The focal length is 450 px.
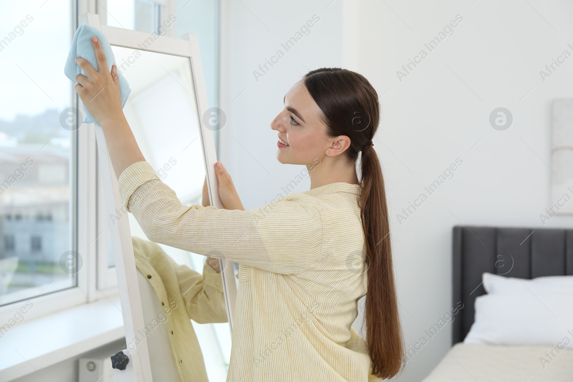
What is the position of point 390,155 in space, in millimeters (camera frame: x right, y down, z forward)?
(631, -217, 2697)

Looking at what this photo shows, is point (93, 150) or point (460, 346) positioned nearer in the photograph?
point (93, 150)

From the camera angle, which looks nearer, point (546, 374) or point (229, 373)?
point (229, 373)

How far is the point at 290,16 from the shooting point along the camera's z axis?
2475 mm

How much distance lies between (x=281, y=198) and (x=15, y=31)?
119cm

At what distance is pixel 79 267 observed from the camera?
1.84 meters

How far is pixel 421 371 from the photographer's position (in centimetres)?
268

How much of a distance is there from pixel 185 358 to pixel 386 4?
7.60 feet

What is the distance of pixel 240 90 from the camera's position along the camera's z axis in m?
2.66

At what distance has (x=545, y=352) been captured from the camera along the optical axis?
2.08 metres

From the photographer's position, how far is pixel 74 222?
182 centimetres

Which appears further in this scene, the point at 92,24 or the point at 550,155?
the point at 550,155

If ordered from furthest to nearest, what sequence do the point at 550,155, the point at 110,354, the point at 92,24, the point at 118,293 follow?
1. the point at 550,155
2. the point at 118,293
3. the point at 110,354
4. the point at 92,24

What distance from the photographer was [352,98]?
1165 mm

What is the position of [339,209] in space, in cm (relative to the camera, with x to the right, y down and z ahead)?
(13, 5, 109)

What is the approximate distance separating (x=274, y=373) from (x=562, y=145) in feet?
7.20

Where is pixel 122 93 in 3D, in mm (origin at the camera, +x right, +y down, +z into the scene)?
(-406, -240, 1103)

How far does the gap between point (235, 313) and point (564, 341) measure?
1.80 m

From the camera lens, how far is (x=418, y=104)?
2662mm

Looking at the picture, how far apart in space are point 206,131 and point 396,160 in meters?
1.59

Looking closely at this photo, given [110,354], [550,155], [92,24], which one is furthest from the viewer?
[550,155]

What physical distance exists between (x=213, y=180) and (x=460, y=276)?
5.87 ft

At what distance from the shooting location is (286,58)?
248 cm
